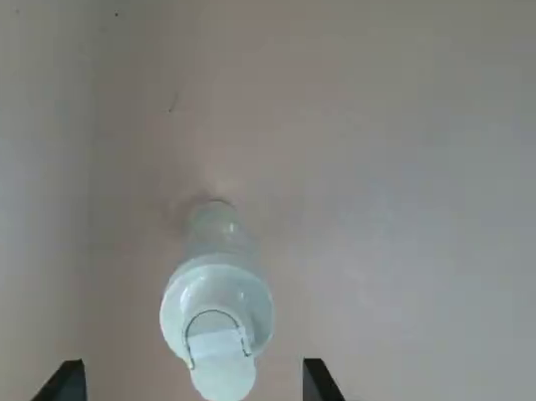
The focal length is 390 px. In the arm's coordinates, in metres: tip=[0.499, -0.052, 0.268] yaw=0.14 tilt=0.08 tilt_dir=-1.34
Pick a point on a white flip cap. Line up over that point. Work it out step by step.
White flip cap: pixel (217, 328)
Where the gripper would land: (198, 348)
Gap right in the image: about 0.008 m
Gap up in the image: about 0.008 m
Image right, in the arm's axes = (cos(yaw), sin(yaw)) = (cos(0.14), sin(0.14)) = (0.990, 0.140)
Image up, in the arm's axes = (-sin(yaw), cos(yaw)) = (-0.140, 0.990)
Move = gap right * image right + gap up * image up = 0.008 * (0.990, 0.140) + 0.008 * (-0.140, 0.990) = (0.007, 0.009) m
Target = tip + move = (0.499, -0.052) + (0.007, 0.009) = (0.506, -0.043) m
Distance to move = sqrt(0.007^2 + 0.009^2) = 0.011 m
Lined up already (within 0.02 m)? 0.011 < 0.02, so yes
